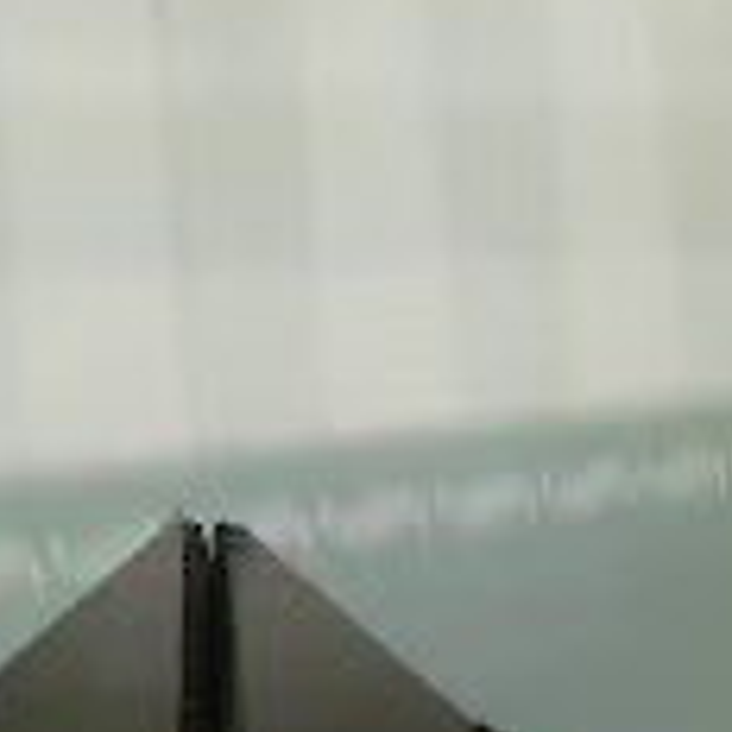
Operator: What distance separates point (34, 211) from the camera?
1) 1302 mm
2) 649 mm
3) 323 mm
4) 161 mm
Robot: 3
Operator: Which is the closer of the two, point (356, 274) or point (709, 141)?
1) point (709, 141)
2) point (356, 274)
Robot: 2
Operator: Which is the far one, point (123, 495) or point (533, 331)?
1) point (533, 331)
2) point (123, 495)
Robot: 1
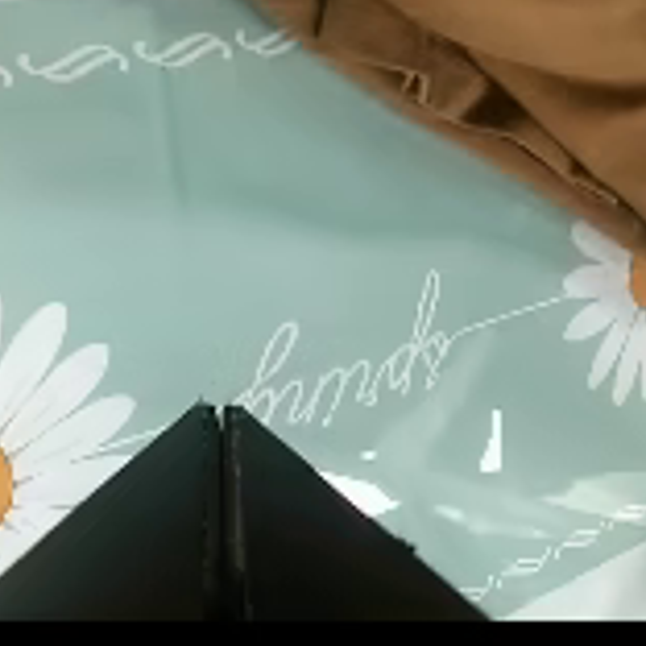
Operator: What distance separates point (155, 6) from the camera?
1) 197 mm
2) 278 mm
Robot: 2
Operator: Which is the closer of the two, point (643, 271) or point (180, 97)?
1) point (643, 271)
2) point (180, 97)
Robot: 2
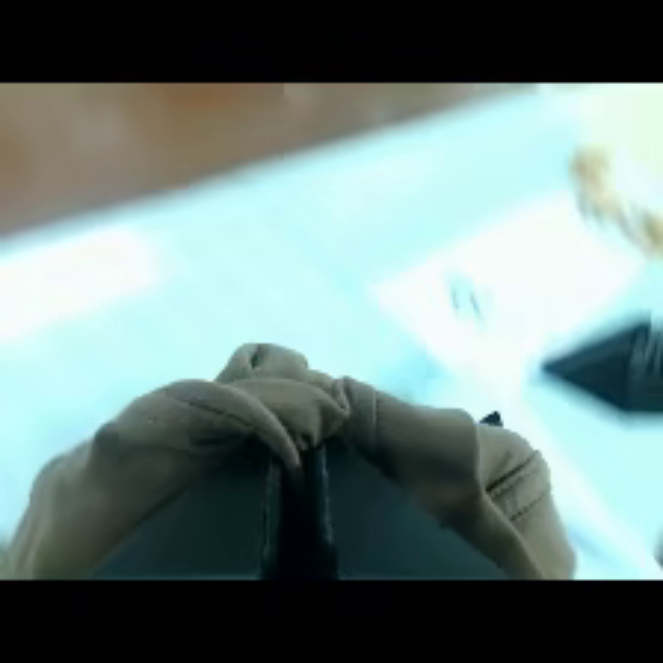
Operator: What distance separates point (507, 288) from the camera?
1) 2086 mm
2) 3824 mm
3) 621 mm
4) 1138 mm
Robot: 4
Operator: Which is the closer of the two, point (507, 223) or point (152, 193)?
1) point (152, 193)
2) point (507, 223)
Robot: 1
